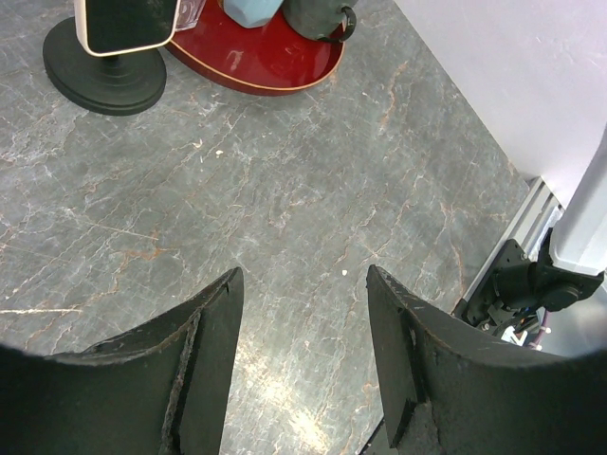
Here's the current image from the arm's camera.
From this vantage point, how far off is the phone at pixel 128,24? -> 27.4 centimeters
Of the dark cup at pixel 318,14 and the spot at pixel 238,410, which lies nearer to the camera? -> The spot at pixel 238,410
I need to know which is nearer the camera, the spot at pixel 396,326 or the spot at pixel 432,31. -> The spot at pixel 396,326
